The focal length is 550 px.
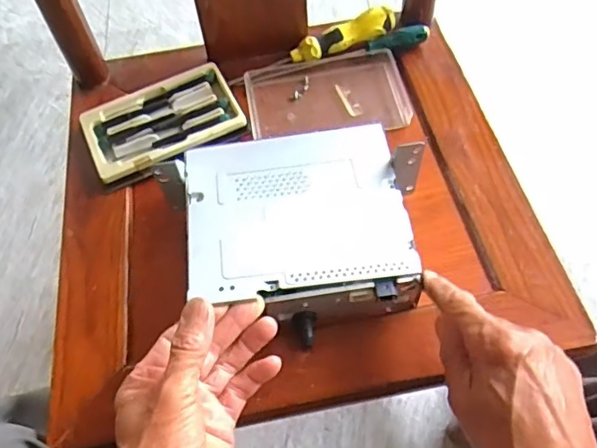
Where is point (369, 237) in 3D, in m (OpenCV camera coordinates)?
(0.055, 0.010, 0.427)

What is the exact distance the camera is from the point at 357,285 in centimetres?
41.2

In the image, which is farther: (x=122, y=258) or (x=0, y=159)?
(x=0, y=159)

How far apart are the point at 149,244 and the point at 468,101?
1.119 ft

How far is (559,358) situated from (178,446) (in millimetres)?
235

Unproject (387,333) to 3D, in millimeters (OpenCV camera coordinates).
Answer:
(72, 88, 442)

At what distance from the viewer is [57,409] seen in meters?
0.421

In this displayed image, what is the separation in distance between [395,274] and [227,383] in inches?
5.79

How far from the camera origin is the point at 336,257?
417 millimetres

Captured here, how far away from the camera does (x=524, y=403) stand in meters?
0.313

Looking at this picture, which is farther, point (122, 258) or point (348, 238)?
point (122, 258)

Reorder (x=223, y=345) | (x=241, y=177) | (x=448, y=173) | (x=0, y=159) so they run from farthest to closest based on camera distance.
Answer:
(x=0, y=159) > (x=448, y=173) > (x=241, y=177) > (x=223, y=345)

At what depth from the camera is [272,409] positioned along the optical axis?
0.412 m

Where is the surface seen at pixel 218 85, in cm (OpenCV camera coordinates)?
(-8.2, -14.1, 55.9)

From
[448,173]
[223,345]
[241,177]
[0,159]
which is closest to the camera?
[223,345]

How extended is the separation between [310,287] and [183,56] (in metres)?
0.330

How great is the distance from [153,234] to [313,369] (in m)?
0.193

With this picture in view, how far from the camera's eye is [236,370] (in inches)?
15.61

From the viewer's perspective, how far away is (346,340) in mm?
441

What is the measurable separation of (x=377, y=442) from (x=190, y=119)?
537mm

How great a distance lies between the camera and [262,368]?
1.275 ft

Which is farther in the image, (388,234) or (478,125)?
(478,125)

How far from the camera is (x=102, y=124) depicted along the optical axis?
1.782ft
